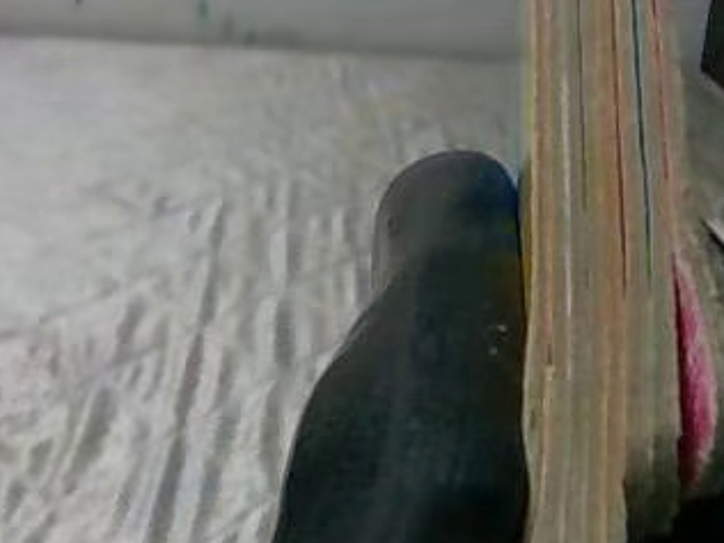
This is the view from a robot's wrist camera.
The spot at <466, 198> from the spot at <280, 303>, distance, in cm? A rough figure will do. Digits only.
80
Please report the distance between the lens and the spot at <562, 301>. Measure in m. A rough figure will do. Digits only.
0.06
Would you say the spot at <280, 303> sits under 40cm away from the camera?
No
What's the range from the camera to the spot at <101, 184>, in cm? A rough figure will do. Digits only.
108
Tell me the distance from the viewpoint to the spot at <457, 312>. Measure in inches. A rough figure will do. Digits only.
3
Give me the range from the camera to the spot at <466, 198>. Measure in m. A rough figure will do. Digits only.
0.09
